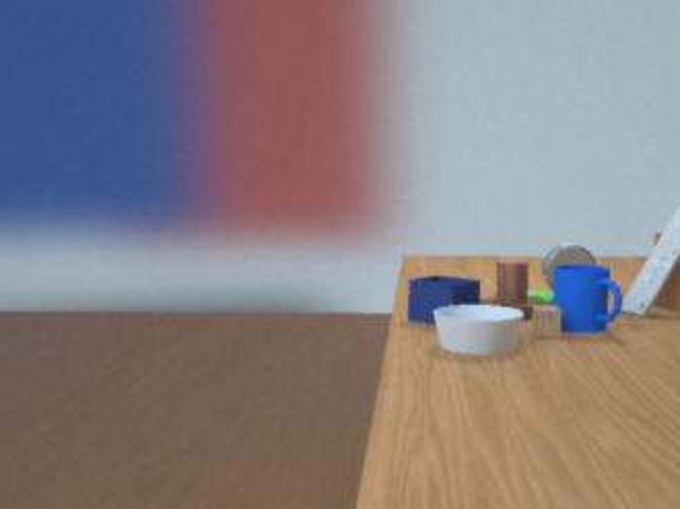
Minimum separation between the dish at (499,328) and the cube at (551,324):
5 centimetres
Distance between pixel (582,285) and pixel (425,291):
21 centimetres
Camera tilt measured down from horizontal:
6 deg
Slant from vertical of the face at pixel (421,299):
0 deg
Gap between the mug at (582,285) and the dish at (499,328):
10 centimetres
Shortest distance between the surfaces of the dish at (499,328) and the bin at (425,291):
6 centimetres
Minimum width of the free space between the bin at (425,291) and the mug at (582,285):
10 centimetres
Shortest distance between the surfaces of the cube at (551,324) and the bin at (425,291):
9 centimetres
